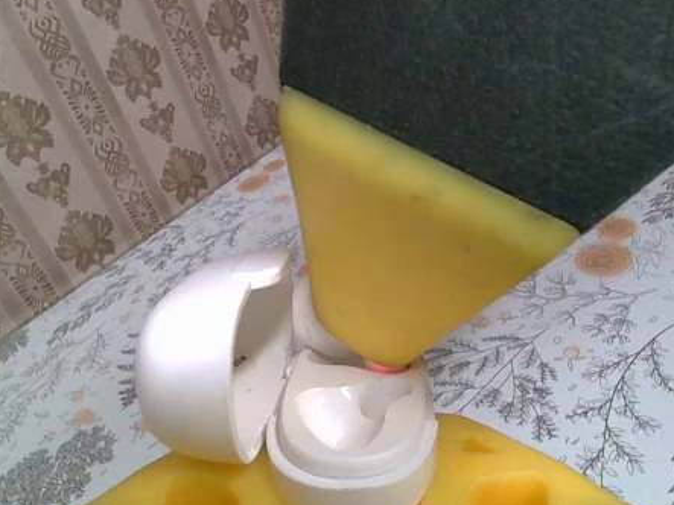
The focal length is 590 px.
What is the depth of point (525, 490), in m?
0.070
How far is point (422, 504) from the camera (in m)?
0.064
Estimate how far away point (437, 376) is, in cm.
38.8
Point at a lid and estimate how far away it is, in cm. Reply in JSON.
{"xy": [216, 339], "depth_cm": 6.4}
